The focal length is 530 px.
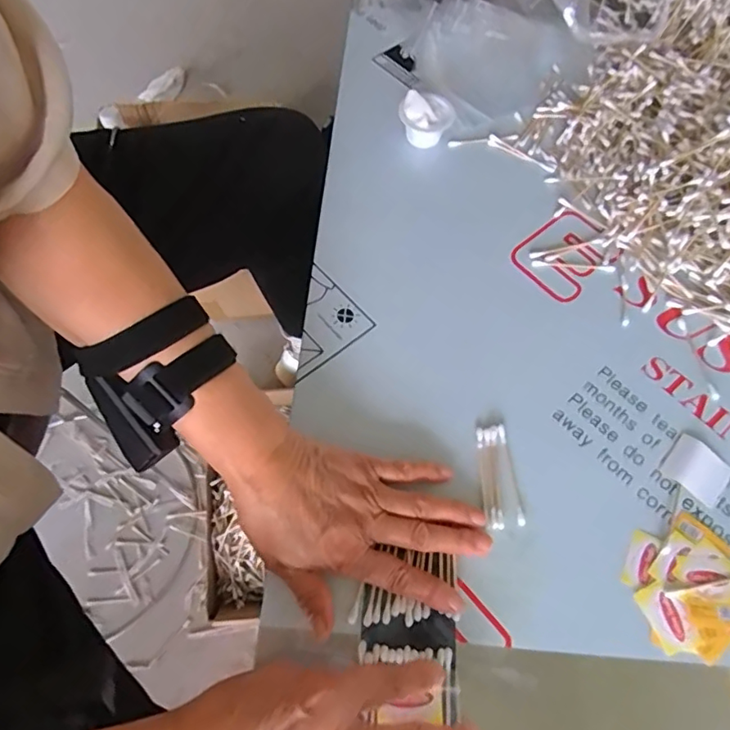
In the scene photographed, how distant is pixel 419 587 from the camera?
34.0cm

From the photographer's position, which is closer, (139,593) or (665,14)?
(665,14)

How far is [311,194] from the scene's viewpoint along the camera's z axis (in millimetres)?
555

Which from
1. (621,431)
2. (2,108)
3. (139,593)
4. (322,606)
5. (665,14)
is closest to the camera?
(2,108)

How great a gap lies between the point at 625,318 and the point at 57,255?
1.386 ft

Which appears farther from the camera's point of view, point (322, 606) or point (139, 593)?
point (139, 593)

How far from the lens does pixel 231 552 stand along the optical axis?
736 mm

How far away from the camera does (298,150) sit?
53.0 cm

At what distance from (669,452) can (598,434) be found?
2.05 inches

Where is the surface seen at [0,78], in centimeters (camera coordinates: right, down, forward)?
(-15.6, -12.3, 22.9)

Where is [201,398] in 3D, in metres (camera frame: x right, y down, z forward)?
(-0.097, 0.020, 0.318)

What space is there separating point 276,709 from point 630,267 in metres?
0.430

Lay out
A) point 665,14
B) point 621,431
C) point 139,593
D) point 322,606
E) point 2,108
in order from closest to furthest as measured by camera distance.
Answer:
point 2,108 → point 322,606 → point 621,431 → point 665,14 → point 139,593

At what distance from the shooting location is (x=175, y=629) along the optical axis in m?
0.735

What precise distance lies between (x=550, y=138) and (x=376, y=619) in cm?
48.9

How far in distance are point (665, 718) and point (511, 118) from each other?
1.750 feet

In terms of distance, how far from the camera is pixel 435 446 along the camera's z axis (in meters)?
0.398

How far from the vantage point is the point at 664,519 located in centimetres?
37.8

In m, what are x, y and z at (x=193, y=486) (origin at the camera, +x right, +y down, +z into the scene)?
(-0.264, 0.187, 0.821)

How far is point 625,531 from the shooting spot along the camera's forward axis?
0.372m

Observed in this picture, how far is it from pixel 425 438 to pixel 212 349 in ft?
0.552

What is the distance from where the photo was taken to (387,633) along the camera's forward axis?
340 millimetres

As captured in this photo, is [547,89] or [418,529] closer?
[418,529]
